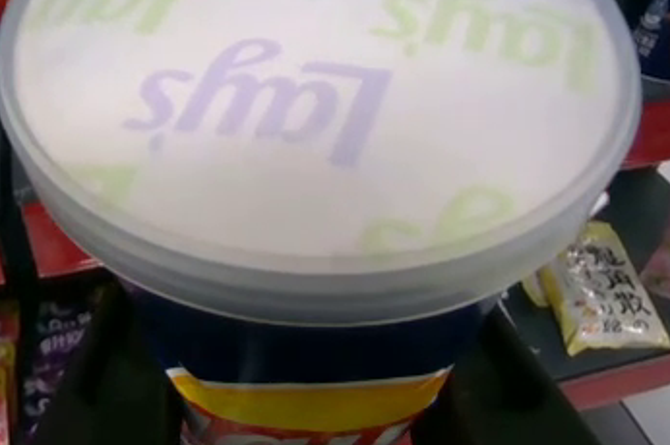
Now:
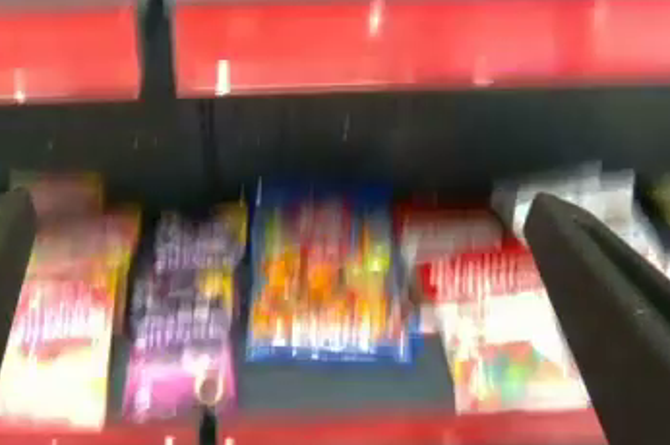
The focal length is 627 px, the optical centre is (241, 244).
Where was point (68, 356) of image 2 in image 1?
out of view
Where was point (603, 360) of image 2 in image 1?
on the gripper
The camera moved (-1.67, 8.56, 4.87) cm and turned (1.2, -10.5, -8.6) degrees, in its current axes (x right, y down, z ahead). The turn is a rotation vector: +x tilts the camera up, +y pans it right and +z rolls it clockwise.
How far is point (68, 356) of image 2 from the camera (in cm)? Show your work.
In image 1: out of view, so can't triangulate
Estimated depth: about 61.7 cm
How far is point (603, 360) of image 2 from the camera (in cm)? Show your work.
In image 1: it moves with the camera, so can't triangulate
Estimated depth: about 10.3 cm
